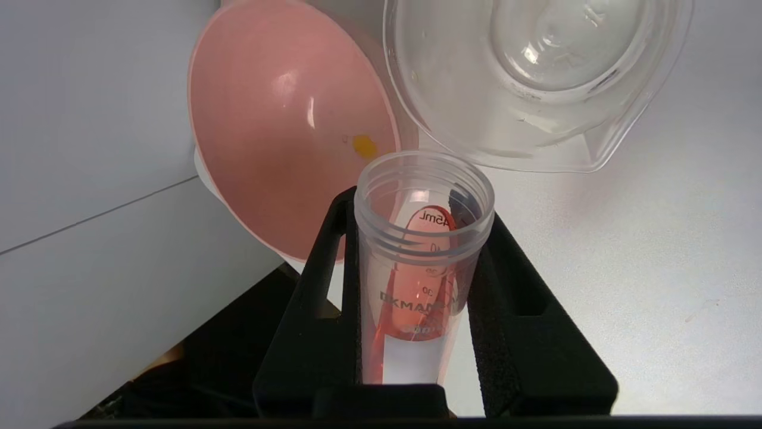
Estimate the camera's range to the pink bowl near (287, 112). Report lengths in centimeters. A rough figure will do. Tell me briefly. Looks like 27 cm.
